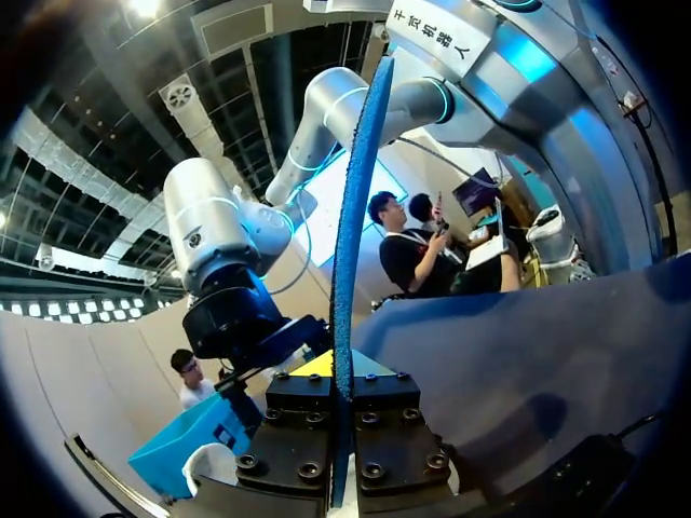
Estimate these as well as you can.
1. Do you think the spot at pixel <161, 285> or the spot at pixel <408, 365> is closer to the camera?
the spot at pixel <408, 365>
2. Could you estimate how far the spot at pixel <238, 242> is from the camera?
~21.3 cm
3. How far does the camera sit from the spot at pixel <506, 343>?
~24.5 cm
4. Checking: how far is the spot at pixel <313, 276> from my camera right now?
~232.8 cm
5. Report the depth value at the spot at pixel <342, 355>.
~8.4 cm
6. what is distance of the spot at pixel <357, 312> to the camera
~222.3 cm
